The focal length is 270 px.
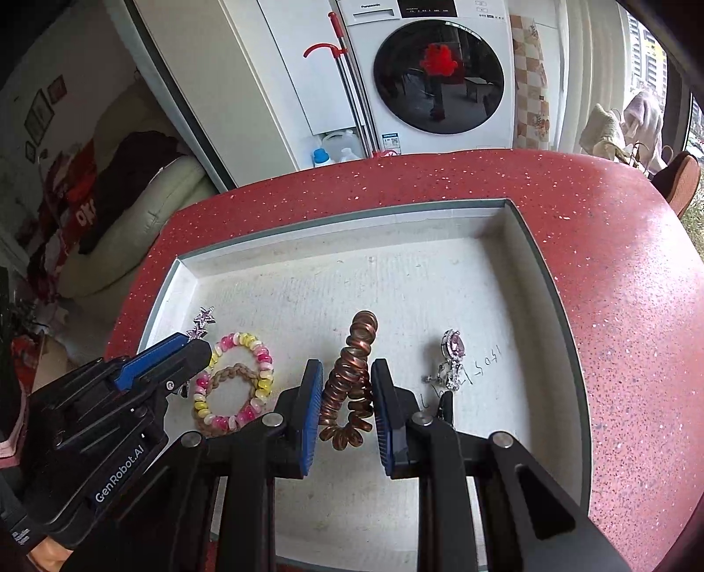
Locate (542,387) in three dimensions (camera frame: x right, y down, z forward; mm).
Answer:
(110, 48, 115)

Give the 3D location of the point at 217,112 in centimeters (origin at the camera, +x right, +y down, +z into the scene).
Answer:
(-40.4, -59.6, 63.5)

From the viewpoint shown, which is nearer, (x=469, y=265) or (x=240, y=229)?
(x=469, y=265)

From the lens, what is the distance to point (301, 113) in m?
0.881

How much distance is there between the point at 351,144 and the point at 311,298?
1.058 meters

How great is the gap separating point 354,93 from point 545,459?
0.931 meters

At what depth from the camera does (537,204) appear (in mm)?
189

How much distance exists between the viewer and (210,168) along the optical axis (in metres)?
0.835

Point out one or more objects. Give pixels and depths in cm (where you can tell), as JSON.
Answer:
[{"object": "brown spiral hair tie", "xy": [354, 374]}, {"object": "bead bracelet", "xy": [247, 378]}, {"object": "pink-stone earring", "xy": [453, 357], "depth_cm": 13.2}]

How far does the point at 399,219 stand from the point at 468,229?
53mm

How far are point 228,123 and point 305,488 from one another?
0.938 metres

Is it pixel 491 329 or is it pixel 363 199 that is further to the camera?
pixel 363 199

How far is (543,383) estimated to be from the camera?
0.115 metres

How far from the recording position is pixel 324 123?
3.139 feet

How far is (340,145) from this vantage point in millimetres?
1027

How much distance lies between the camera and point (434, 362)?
146 millimetres

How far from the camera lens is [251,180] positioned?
0.883 meters

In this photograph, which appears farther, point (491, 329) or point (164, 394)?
point (491, 329)
